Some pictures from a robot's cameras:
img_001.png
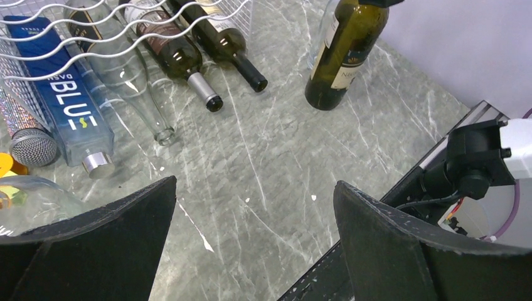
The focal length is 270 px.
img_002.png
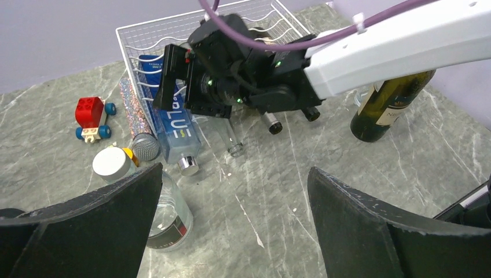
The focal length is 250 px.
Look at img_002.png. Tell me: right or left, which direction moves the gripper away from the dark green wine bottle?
Left.
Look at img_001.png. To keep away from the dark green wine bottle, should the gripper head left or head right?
Left.
